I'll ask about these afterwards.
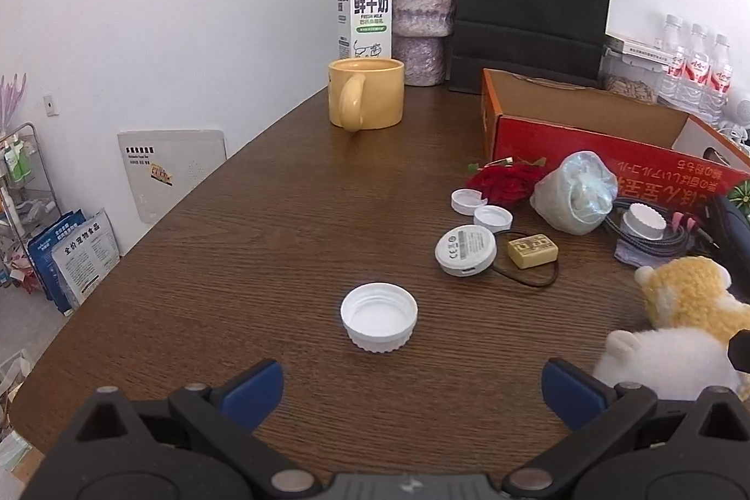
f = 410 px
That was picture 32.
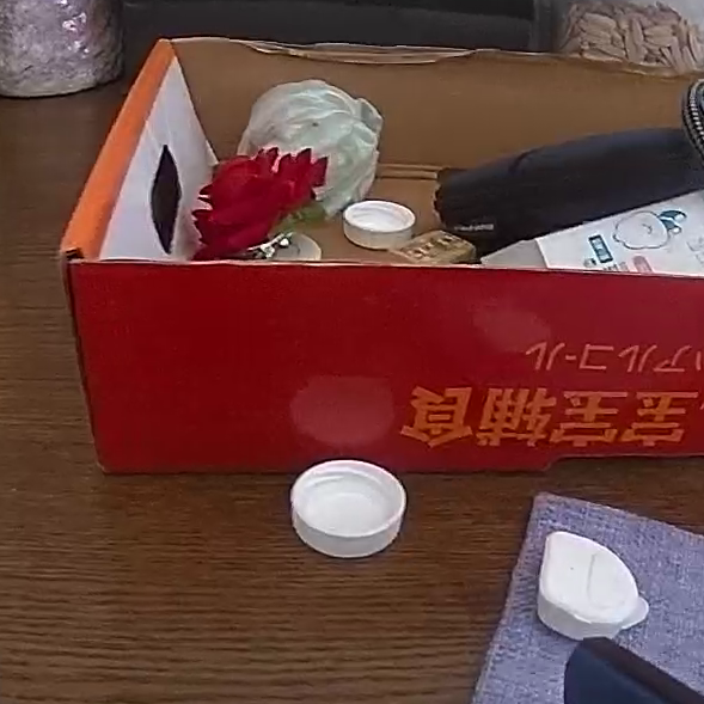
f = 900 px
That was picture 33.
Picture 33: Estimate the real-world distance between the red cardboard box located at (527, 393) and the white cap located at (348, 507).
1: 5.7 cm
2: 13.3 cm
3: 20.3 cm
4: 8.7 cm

1: 5.7 cm

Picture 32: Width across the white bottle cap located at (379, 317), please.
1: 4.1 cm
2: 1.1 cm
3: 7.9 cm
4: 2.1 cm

1: 4.1 cm

